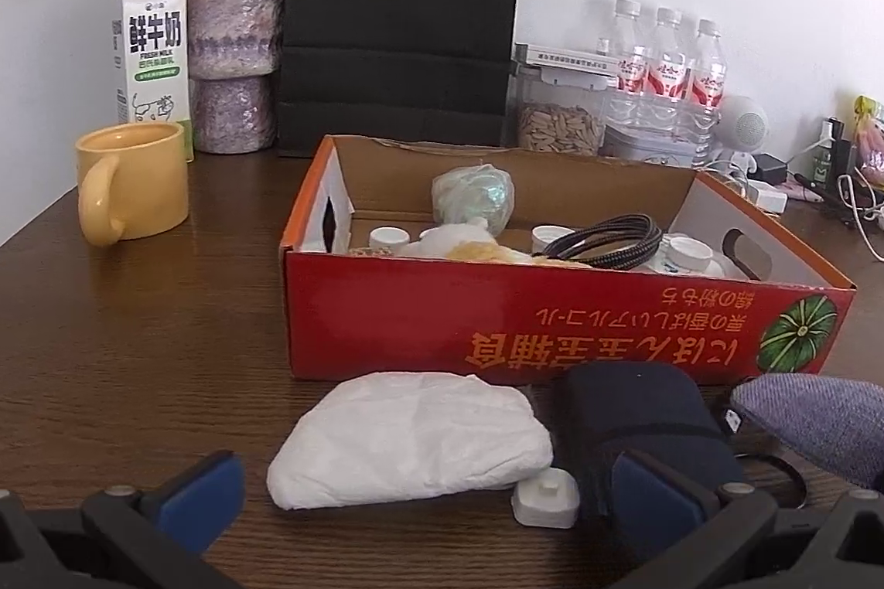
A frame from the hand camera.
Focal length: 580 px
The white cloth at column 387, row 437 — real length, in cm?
Around 10.8 centimetres, longest side.
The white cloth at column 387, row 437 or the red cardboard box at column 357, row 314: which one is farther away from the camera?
The red cardboard box.
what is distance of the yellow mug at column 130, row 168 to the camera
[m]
About 0.389 metres from the camera.
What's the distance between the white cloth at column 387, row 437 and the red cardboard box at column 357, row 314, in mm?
Around 63 millimetres, point to point.
